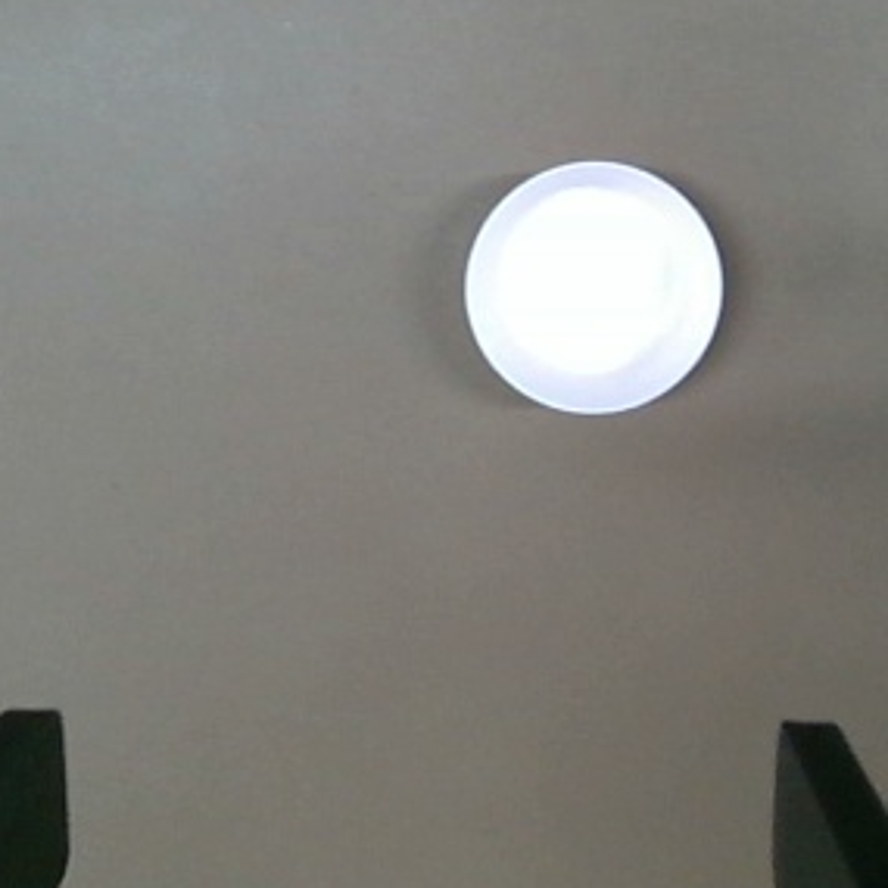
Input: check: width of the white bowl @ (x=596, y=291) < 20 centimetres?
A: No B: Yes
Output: B
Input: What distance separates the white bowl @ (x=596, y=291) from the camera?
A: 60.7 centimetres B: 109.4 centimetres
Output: A
